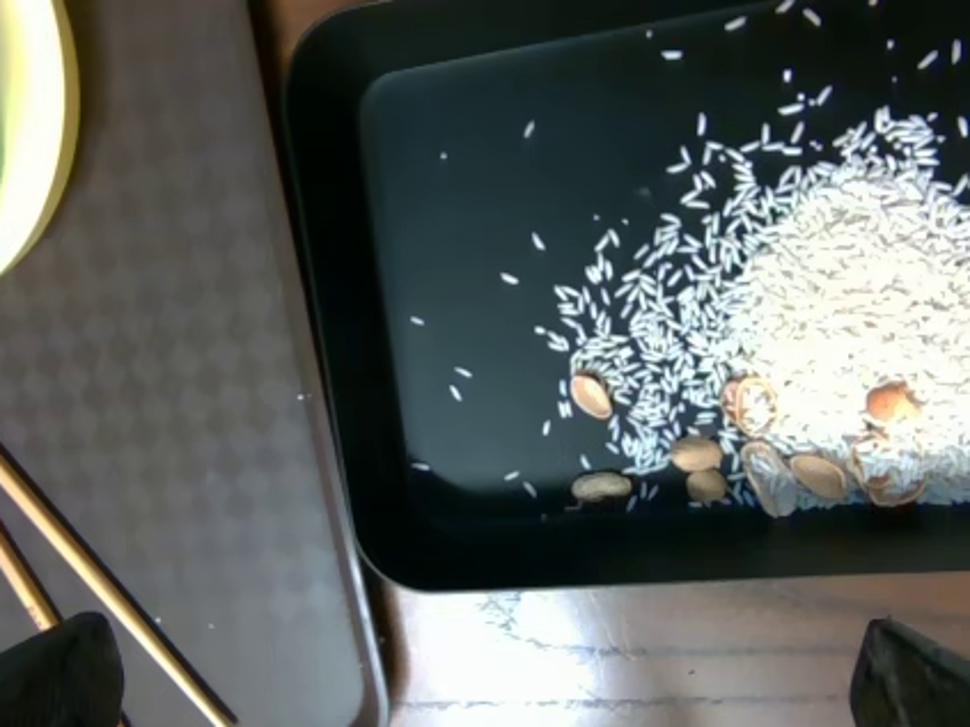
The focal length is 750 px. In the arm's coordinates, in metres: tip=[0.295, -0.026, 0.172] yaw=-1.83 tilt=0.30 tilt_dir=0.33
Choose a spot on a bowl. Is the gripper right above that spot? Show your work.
Bowl: at (8, 37)
Going straight down, the gripper lands at: (564, 418)
Offset right in the picture: about -0.210 m
Offset up in the picture: about 0.137 m
Picture right, in the arm's axes = (cos(yaw), sin(yaw)) = (cos(-1.83), sin(-1.83)) = (-0.256, -0.967)
Picture up, in the arm's axes = (-sin(yaw), cos(yaw)) = (0.967, -0.256)
Move = offset right * picture right + offset up * picture up = -0.210 * (-0.256, -0.967) + 0.137 * (0.967, -0.256) = (0.186, 0.168) m
Goal = tip + move = (0.295, -0.026) + (0.186, 0.168) = (0.481, 0.142) m
Length of the move = sqrt(0.186^2 + 0.168^2) = 0.251 m
Lined up (within 0.02 m)? 0.251 >= 0.02, so no
